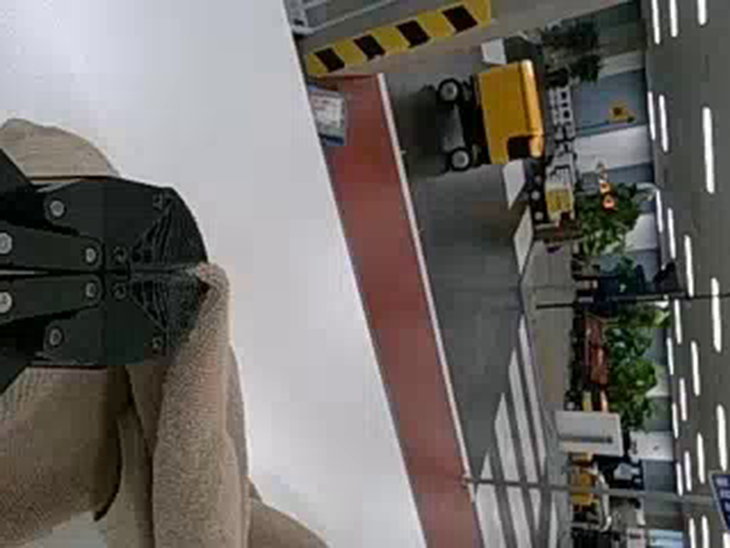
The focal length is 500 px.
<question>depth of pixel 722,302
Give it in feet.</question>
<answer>23.2 ft</answer>
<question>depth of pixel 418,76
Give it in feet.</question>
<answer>11.9 ft</answer>
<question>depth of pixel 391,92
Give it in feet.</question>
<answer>10.1 ft</answer>
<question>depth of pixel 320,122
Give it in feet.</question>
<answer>6.6 ft</answer>
